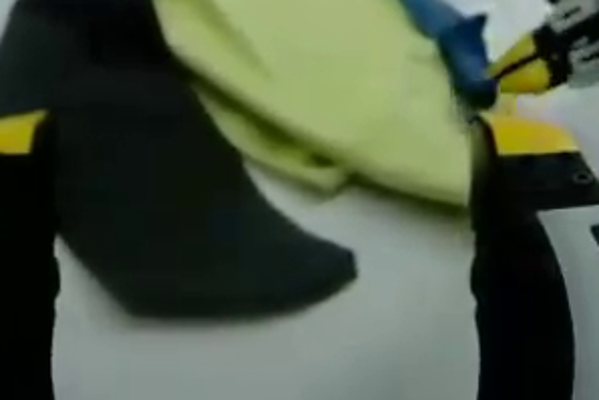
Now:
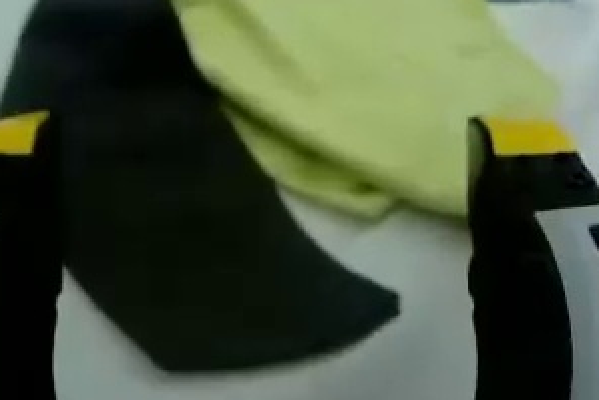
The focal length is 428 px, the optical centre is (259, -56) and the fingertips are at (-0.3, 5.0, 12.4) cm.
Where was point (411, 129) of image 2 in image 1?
[364, 113]
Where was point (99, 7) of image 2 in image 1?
[79, 0]
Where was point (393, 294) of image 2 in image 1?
[349, 252]
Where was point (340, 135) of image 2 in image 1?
[302, 116]
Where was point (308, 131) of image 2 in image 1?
[271, 109]
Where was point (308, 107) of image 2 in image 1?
[270, 89]
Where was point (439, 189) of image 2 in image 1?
[391, 166]
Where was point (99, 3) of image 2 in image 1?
out of view
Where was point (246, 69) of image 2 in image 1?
[214, 53]
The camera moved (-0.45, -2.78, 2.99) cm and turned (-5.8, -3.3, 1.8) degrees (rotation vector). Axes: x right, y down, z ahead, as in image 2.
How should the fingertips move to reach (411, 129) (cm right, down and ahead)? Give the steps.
Match in image 1: (364, 113)
Lens distortion: too large to triangulate
Estimated depth ≈ 21.1 cm
Right of the camera ≈ 8.4 cm
Down from the camera ≈ 10.3 cm
From the fingertips = (right, down, depth) - fingertips = (8.4, 10.3, 21.1) - (-0.3, 5.0, 12.4) = (8.7, 5.3, 8.7) cm
Would the fingertips close on that exact spot? no
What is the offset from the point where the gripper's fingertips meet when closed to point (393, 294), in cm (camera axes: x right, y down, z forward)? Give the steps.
Match in image 1: (349, 252)
Lens distortion: too large to triangulate
Estimated depth ≈ 13.4 cm
Right of the camera ≈ 5.9 cm
Down from the camera ≈ 15.5 cm
From the fingertips = (right, down, depth) - fingertips = (5.9, 15.5, 13.4) - (-0.3, 5.0, 12.4) = (6.2, 10.5, 1.0) cm
Would the fingertips close on that exact spot? no
